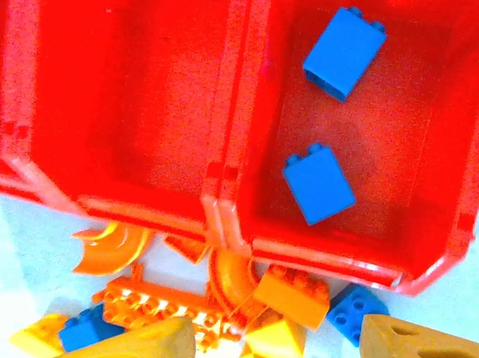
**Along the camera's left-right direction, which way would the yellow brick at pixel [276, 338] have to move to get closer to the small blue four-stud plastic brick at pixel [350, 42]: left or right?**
Right.

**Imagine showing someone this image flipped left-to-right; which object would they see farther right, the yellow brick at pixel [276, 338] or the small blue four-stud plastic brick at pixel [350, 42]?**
The yellow brick.

